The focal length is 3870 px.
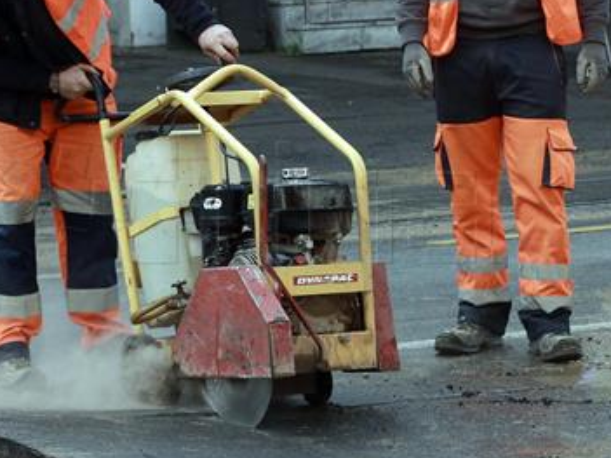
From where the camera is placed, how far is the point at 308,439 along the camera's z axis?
11536 mm

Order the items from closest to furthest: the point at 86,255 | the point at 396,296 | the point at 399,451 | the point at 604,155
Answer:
the point at 399,451, the point at 86,255, the point at 396,296, the point at 604,155

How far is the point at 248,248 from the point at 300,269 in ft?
0.73

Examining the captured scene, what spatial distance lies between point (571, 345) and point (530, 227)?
0.47 metres

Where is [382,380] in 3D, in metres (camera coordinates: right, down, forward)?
(0.26, 0.52, 13.24)

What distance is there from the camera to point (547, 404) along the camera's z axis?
40.5 feet

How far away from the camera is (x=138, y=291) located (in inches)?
486

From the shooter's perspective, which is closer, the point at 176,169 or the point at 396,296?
the point at 176,169

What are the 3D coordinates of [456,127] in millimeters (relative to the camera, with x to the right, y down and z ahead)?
(543, -362, 13869)

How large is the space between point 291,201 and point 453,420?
2.81ft

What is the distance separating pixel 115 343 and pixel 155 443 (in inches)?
78.4

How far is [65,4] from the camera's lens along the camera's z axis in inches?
511

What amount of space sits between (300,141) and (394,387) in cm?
1255

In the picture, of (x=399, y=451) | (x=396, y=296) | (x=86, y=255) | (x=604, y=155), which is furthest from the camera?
(x=604, y=155)

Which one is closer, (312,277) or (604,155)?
(312,277)

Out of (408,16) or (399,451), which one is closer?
(399,451)

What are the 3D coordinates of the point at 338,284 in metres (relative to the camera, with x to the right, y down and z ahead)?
(0.10, 0.17, 11.66)

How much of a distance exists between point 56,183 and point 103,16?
0.60 m

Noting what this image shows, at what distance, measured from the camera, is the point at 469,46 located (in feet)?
44.9

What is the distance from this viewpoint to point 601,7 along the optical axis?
542 inches

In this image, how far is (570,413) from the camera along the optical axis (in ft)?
39.7

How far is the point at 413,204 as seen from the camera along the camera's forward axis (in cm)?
2174

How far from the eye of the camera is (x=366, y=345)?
38.2ft
